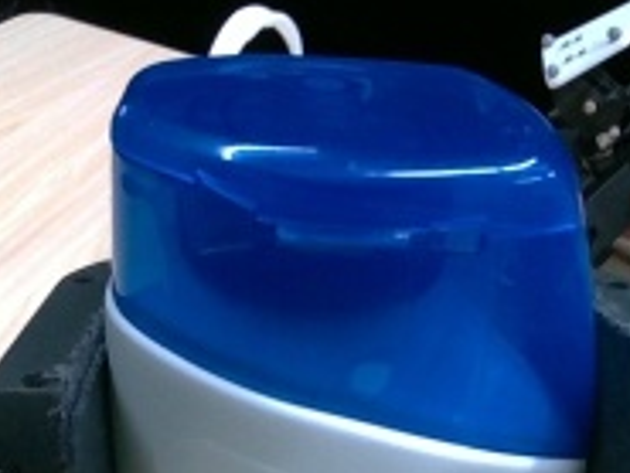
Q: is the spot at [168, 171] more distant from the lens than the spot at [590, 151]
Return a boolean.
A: False
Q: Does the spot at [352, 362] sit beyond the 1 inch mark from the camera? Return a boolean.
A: True
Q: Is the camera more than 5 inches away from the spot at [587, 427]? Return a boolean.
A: False
